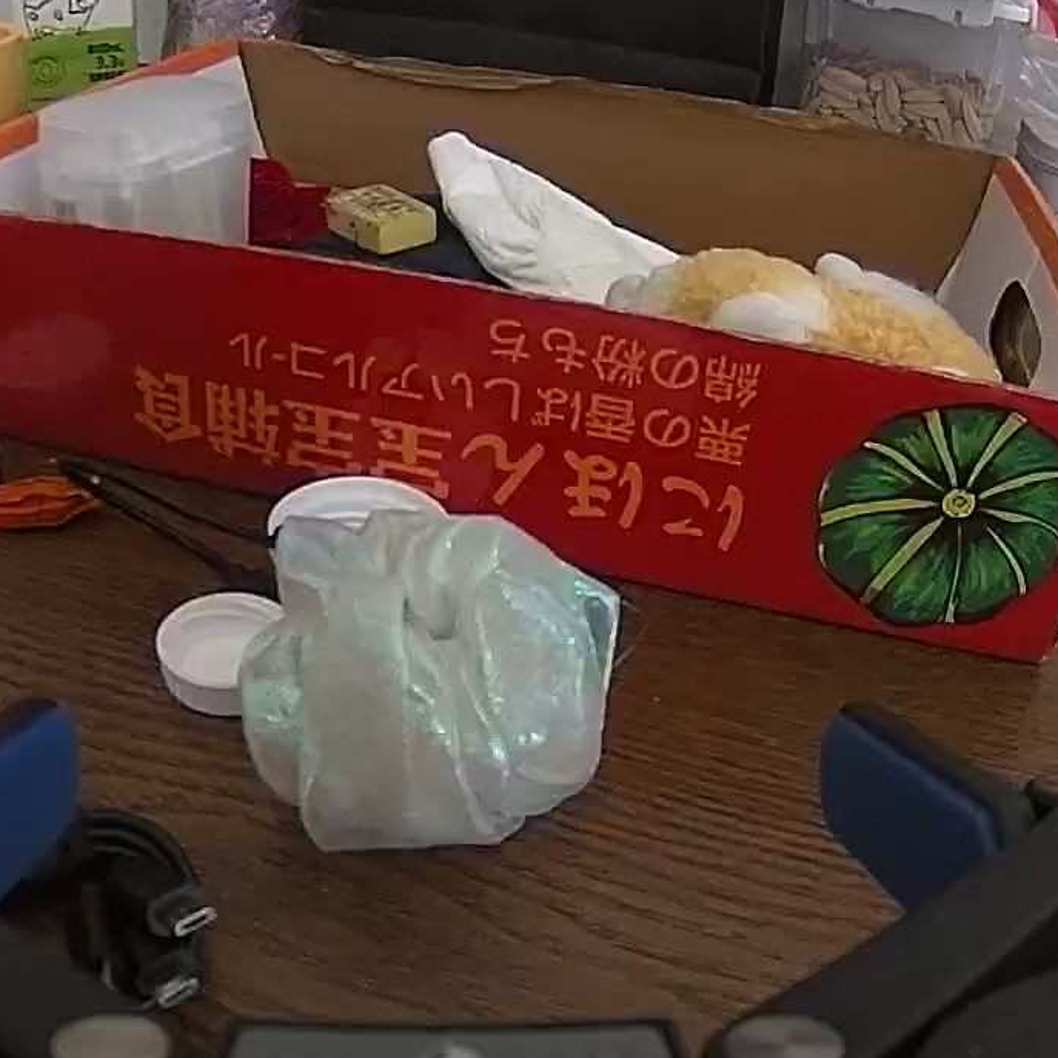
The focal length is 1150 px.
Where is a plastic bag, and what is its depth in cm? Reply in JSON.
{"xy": [421, 693], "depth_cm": 17.4}
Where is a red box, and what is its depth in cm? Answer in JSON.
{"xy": [823, 485], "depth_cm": 24.3}
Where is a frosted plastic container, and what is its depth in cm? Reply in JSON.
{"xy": [147, 151], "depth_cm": 30.7}
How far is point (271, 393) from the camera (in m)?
0.274
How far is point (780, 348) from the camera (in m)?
0.230
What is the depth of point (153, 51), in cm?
73.4
